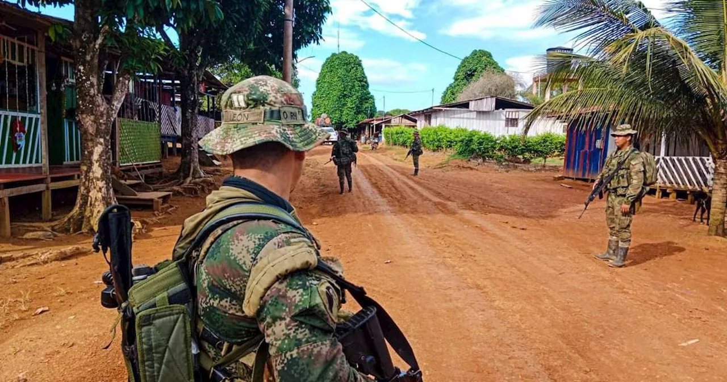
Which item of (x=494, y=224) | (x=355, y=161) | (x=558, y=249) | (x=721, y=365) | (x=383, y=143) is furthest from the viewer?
(x=383, y=143)

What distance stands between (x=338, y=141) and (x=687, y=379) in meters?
10.3

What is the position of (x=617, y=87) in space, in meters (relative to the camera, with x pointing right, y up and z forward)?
(4.57, 1.86, 8.36)

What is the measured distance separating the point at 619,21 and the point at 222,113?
8638 millimetres

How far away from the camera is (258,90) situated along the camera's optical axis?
1.50m

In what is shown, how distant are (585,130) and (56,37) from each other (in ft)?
52.6

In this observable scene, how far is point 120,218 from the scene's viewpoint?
153cm

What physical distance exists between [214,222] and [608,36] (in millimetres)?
8965

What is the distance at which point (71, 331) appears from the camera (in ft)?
12.3

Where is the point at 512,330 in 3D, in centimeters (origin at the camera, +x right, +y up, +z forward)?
(125, -117, 389)

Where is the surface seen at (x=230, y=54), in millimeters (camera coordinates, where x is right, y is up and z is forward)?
(-3534, 3640, 12375)

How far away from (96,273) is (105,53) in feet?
12.5

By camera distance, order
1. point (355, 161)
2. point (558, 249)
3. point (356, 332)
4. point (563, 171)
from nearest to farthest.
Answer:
point (356, 332) < point (558, 249) < point (355, 161) < point (563, 171)

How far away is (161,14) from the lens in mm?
7270

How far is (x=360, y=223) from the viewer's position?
27.7 feet

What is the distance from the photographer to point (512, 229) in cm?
816

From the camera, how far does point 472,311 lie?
4289 mm

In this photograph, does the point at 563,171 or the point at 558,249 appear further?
the point at 563,171

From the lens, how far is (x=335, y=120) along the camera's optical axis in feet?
174

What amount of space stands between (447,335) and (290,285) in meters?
2.96

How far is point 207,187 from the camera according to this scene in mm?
12398

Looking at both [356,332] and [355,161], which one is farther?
[355,161]

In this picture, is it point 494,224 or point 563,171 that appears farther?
point 563,171
